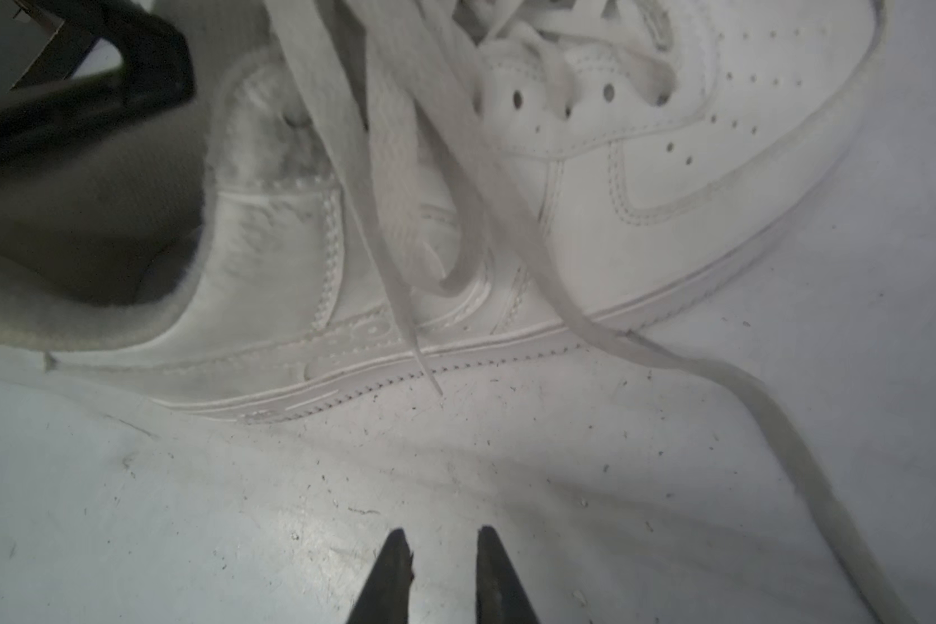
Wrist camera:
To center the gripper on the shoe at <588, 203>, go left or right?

Right.

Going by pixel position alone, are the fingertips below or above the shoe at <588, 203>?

Below.

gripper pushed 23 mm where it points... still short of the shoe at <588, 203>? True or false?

True.

